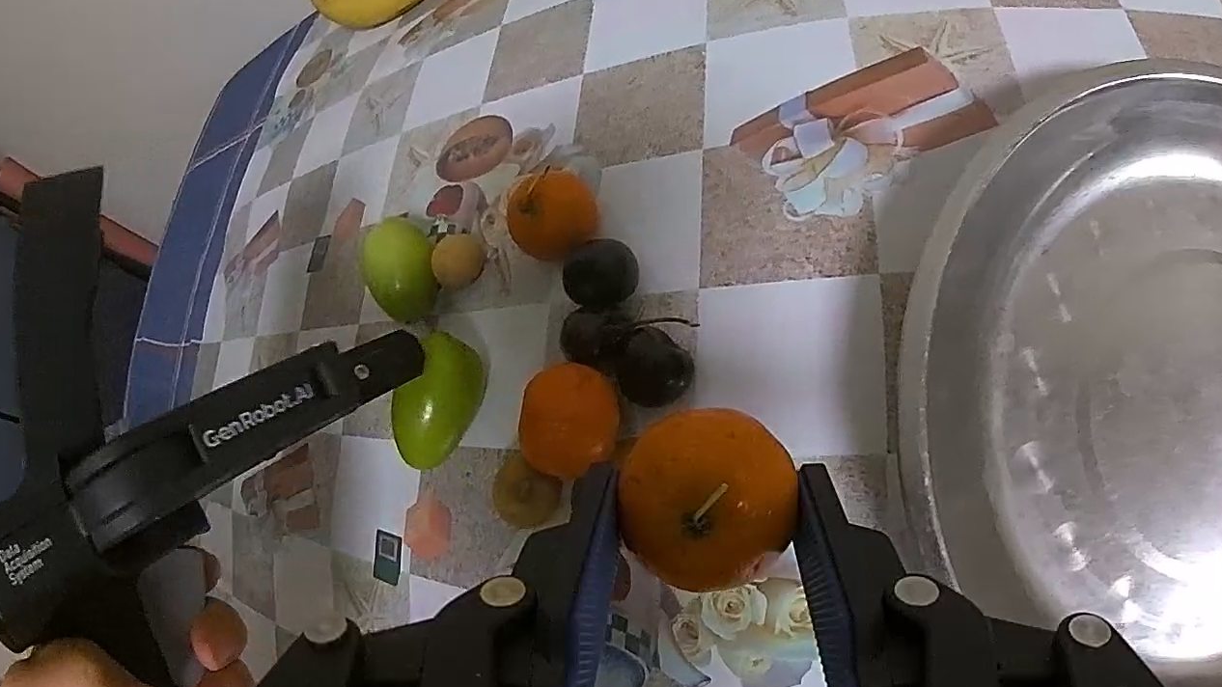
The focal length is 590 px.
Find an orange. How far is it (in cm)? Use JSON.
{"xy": [706, 482], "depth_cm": 10.4}
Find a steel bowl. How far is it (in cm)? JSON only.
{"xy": [1178, 387], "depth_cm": 14.8}
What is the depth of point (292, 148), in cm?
38.0
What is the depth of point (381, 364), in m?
0.182
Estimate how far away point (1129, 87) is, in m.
0.150
